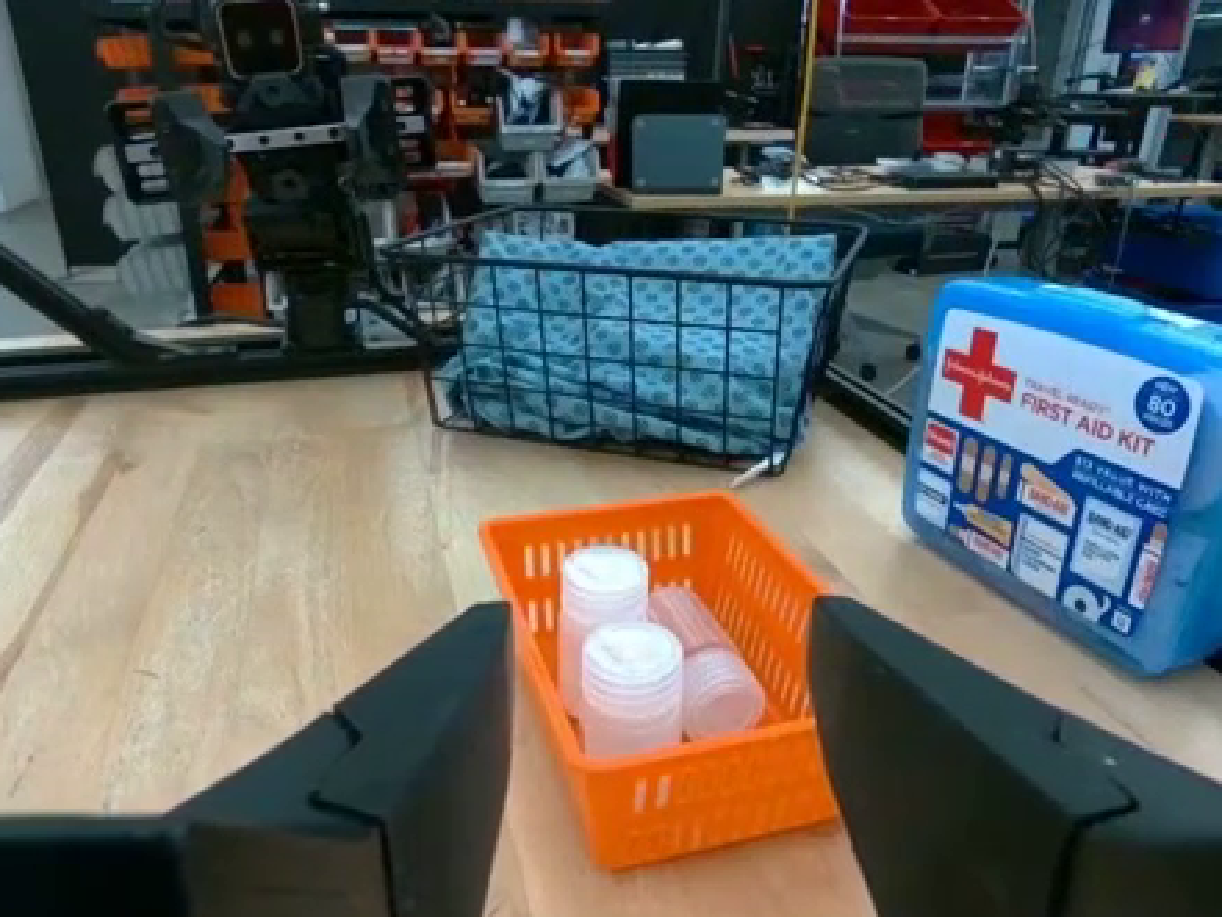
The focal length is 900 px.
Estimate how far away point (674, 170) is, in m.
2.286
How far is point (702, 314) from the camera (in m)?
0.521
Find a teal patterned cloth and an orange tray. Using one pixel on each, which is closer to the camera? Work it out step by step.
Teal patterned cloth: at (627, 355), depth ≈ 54.5 cm
Orange tray: at (713, 793), depth ≈ 26.4 cm
Compare the depths: 26.4 < 54.5
Closer to the camera: orange tray
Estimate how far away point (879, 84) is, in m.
3.339
